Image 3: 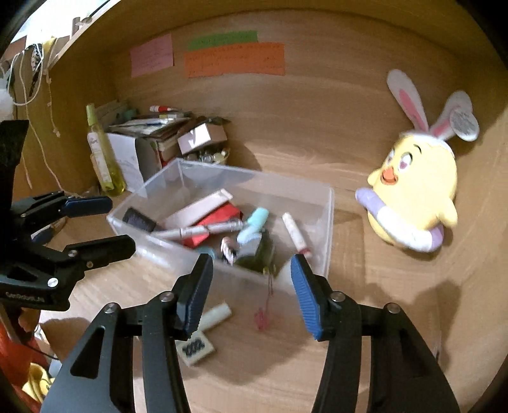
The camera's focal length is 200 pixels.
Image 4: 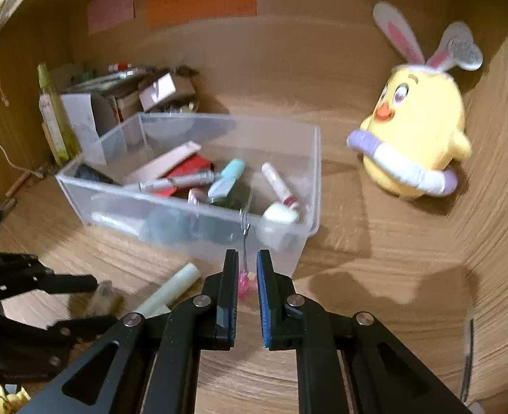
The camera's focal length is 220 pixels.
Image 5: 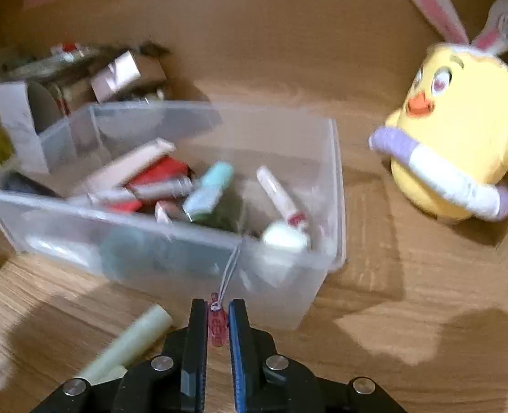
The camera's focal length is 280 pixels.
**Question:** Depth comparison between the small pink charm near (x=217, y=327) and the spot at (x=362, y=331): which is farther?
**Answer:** spot at (x=362, y=331)

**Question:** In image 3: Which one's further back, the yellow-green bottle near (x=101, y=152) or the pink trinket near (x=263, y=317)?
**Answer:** yellow-green bottle

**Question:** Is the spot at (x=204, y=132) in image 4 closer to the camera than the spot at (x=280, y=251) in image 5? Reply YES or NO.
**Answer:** NO.

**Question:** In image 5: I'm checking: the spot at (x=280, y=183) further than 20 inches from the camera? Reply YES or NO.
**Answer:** NO.

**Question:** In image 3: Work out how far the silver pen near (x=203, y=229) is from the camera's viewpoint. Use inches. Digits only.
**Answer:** 9.7

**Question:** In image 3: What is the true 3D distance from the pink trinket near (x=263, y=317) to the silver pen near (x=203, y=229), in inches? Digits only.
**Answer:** 5.1

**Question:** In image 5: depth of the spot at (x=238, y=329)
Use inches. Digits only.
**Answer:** 3.7

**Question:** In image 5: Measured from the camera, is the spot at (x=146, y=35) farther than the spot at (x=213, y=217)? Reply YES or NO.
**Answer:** YES.

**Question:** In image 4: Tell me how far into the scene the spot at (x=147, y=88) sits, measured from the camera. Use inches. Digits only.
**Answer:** 11.9

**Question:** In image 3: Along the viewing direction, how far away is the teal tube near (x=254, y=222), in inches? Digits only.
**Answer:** 11.0

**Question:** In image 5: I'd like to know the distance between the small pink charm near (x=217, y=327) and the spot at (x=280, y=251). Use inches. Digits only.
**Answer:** 1.9

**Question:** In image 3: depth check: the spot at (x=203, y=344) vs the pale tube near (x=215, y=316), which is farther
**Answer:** pale tube near (x=215, y=316)

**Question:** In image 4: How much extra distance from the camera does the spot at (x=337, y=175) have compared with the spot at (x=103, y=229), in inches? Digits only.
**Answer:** 3.0

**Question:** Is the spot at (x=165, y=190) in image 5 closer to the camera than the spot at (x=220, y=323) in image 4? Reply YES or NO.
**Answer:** NO.

